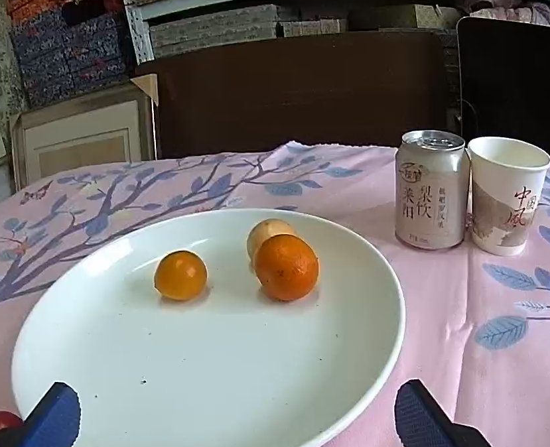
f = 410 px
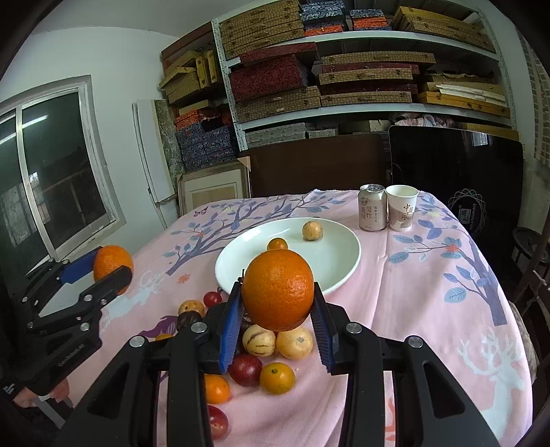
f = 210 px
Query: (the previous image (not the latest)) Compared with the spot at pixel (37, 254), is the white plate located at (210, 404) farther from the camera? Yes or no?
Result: no
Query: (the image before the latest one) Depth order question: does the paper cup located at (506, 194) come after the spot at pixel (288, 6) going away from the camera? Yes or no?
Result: no
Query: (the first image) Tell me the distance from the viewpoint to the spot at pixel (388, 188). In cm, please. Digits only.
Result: 43.8
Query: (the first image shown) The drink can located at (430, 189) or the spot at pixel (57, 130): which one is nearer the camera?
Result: drink can located at (430, 189)
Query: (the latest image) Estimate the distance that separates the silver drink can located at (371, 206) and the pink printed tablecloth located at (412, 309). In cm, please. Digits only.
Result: 23.4
